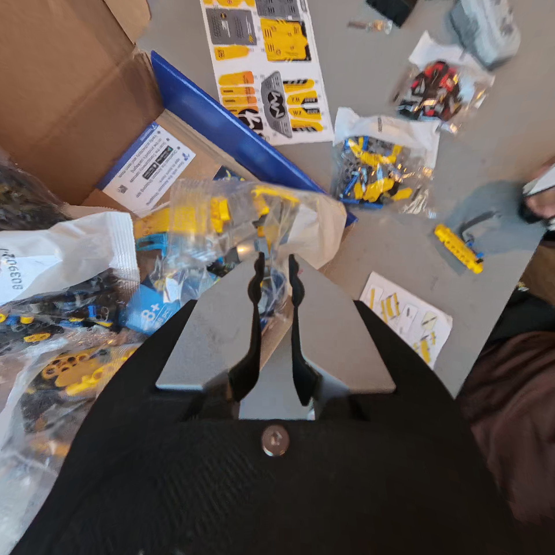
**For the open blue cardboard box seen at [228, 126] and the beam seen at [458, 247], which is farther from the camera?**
beam

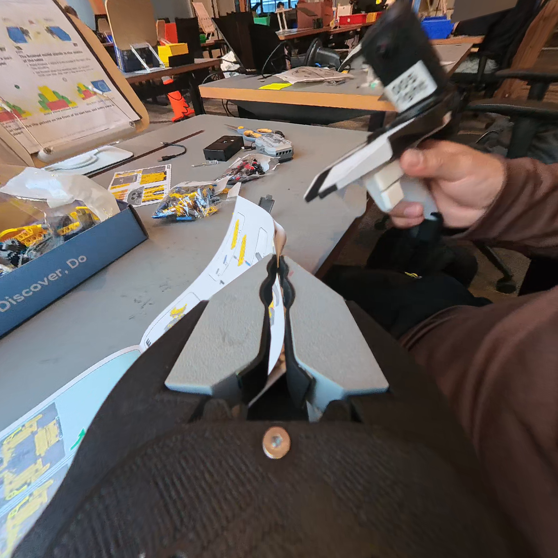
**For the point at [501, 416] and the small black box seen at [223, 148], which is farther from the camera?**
small black box seen at [223, 148]

